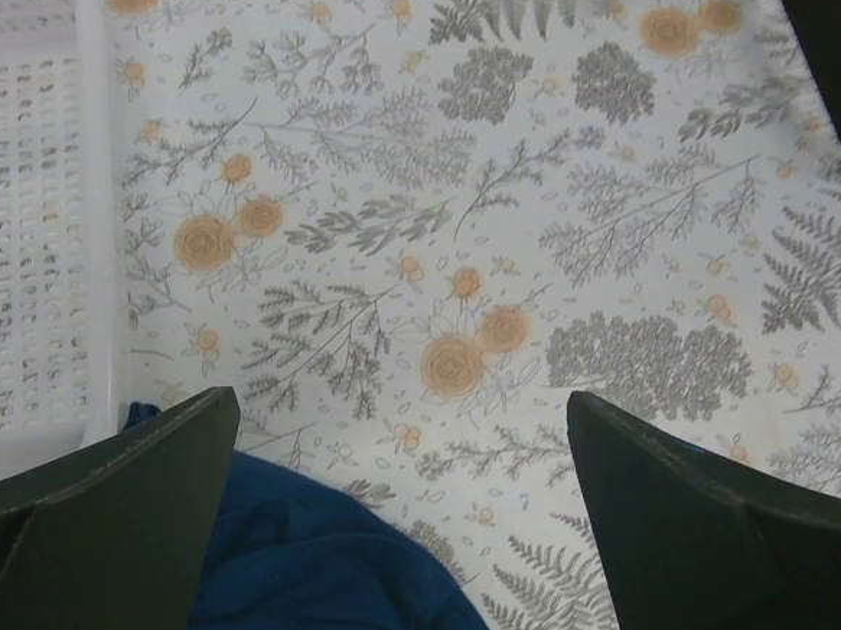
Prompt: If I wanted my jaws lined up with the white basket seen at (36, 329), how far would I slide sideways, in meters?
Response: 0.235 meters to the left.

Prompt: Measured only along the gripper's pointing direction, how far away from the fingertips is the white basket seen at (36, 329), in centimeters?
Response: 14.8 centimeters.

